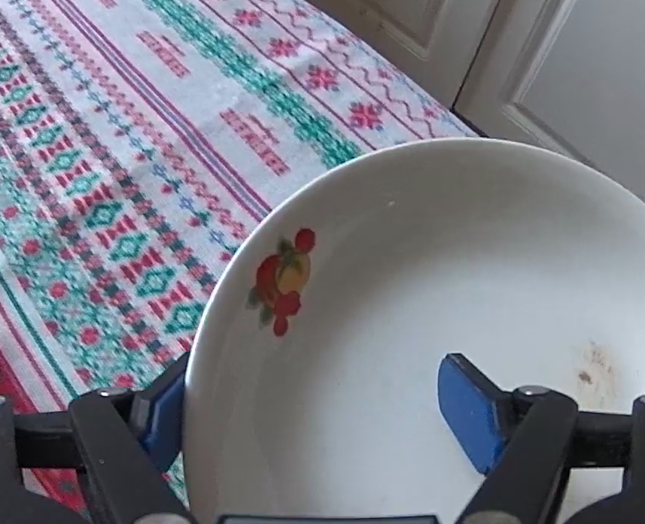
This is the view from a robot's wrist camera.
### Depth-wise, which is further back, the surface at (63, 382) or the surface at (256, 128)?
the surface at (256, 128)

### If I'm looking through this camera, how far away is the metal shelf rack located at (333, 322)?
This photo doesn't show any metal shelf rack.

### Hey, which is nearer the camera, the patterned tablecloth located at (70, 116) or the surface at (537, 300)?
the surface at (537, 300)

